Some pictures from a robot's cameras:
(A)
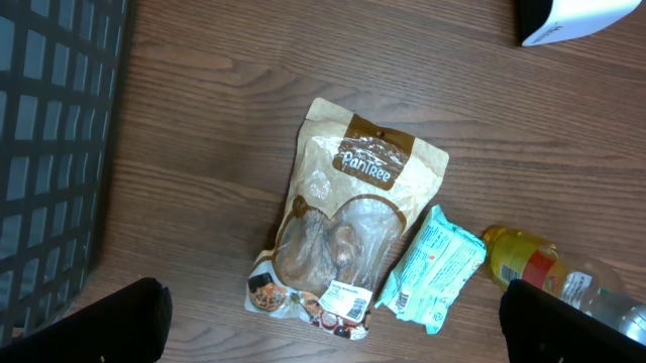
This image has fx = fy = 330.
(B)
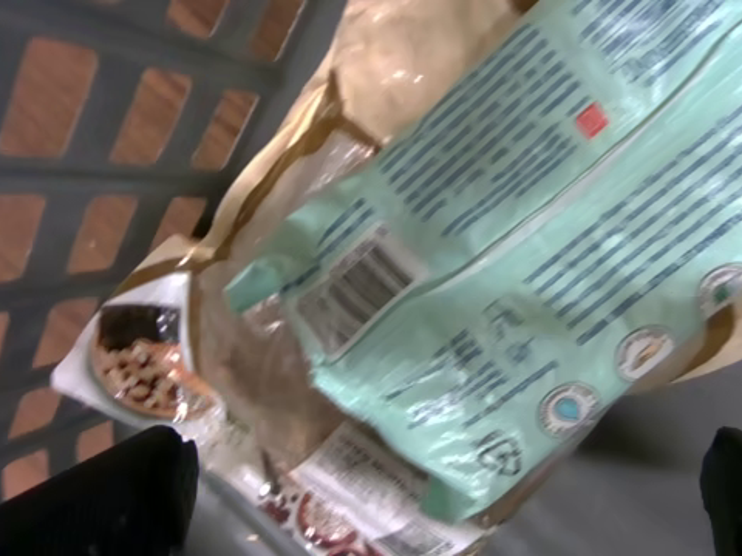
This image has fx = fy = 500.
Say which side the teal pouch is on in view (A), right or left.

right

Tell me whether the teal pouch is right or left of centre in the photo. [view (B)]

right

